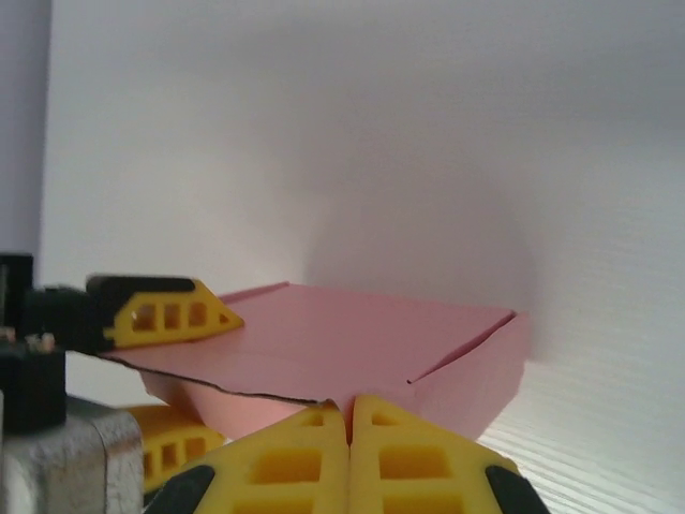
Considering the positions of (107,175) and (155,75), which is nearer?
(155,75)

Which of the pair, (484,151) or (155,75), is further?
(155,75)

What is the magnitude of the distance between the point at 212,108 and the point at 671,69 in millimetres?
309

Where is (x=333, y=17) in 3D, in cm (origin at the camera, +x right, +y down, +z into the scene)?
(-0.6, -15.8, 27.4)

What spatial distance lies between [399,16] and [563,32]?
0.310 ft

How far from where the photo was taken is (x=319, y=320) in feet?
0.651

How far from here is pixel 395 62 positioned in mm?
247

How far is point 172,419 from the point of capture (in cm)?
16.3

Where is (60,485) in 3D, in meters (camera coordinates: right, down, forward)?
(-0.059, 0.048, 0.088)

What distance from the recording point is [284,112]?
0.988ft

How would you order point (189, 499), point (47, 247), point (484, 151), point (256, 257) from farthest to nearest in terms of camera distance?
point (47, 247) > point (256, 257) > point (484, 151) > point (189, 499)

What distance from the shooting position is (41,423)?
0.287 feet

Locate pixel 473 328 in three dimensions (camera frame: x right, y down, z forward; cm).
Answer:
(5.6, 3.1, 17.8)

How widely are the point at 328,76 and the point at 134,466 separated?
24.8cm

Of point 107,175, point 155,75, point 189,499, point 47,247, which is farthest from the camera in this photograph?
point 47,247

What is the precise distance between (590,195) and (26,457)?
0.699 ft

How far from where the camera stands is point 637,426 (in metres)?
0.171

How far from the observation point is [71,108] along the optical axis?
52.6cm

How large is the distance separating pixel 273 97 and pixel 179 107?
4.89 inches

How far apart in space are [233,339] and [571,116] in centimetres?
18.1

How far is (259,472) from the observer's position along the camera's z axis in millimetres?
69

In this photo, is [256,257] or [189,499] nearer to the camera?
[189,499]

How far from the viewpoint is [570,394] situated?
187 millimetres
